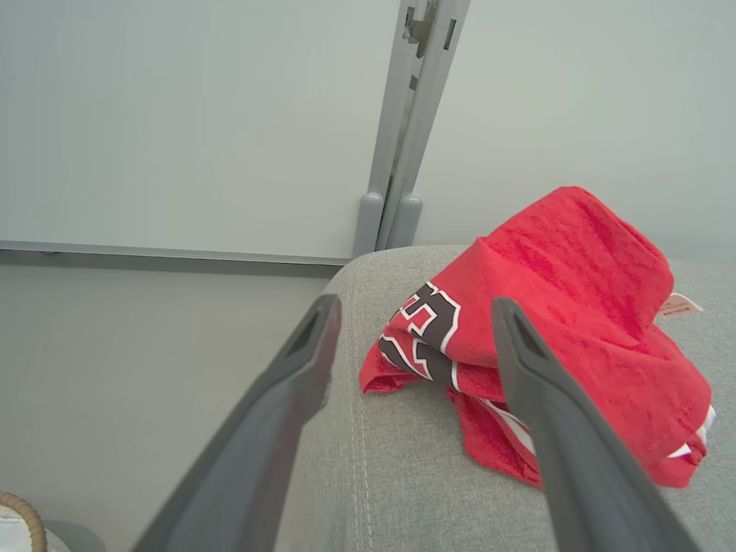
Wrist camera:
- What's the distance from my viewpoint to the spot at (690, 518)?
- 0.224 m
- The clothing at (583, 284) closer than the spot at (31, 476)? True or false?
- true
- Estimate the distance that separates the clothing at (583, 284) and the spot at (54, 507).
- 0.639 m
